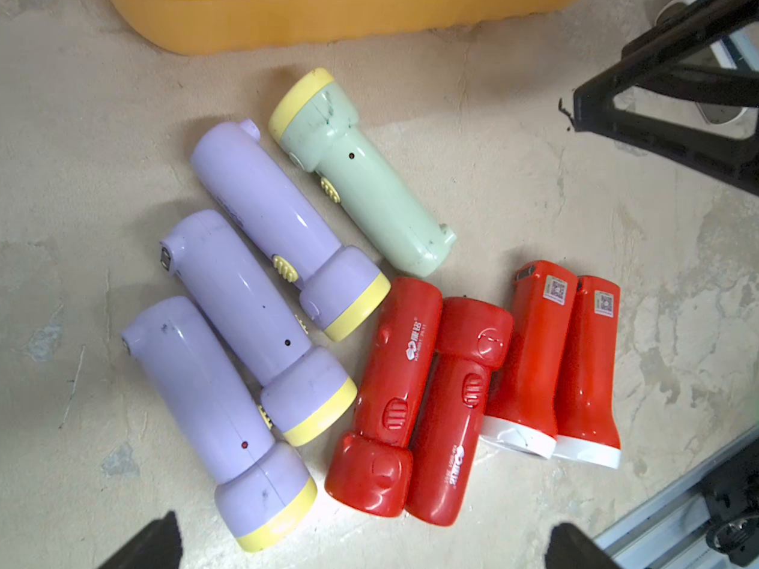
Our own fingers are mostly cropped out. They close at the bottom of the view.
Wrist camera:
Question: Do you know how far the fingertips are from the red flashlight at (475, 332)?
A) 25.3 centimetres B) 15.1 centimetres
Answer: B

Question: What's the lateral misalignment of the yellow tray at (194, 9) relative to the jaws?
A) left 7.6 centimetres B) right 7.6 centimetres
Answer: A

Question: fingertips—the lilac flashlight at (334, 274) distance?
A) 19.6 centimetres B) 13.5 centimetres
Answer: B

Question: As viewed from the wrist camera, by how much is the yellow tray above or below the gripper's line?
A) down 12.2 centimetres B) up 12.2 centimetres
Answer: B

Question: How much approach distance remains between the fingertips and the yellow tray?
A) 31.1 centimetres B) 15.5 centimetres
Answer: B

